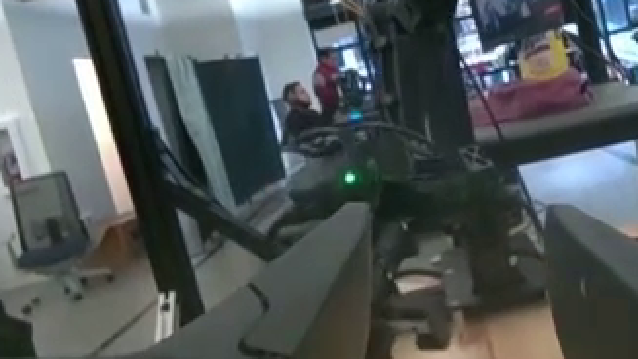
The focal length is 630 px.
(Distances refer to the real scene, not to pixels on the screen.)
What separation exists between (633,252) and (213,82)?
5451mm

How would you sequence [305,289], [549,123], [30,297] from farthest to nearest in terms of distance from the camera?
1. [30,297]
2. [549,123]
3. [305,289]

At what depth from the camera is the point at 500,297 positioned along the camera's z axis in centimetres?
71.0

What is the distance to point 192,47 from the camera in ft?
17.62

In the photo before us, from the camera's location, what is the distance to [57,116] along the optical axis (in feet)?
17.25

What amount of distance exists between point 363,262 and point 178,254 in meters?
0.69

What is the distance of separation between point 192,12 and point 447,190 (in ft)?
16.63

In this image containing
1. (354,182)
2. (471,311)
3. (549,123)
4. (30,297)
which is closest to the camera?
(354,182)

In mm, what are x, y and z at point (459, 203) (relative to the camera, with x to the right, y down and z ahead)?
(155, 26, 685)

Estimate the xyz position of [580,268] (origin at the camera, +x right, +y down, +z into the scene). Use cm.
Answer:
(3.7, 1.3, 8.6)

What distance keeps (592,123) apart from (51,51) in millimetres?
5072

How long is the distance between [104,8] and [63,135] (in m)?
4.88

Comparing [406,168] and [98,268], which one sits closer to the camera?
[406,168]

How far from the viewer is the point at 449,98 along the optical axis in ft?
2.23

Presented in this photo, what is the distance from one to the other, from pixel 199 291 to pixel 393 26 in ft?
1.25

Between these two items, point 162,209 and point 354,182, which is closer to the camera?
point 354,182

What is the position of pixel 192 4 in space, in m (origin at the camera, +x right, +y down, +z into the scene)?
(-1.043, -1.472, 5.384)

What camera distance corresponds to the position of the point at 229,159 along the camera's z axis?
543.0cm

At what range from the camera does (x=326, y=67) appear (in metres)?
5.29

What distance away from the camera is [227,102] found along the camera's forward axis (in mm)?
5422

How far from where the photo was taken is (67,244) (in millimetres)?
4983

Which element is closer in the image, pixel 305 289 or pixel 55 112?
pixel 305 289

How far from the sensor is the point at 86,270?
5048 millimetres
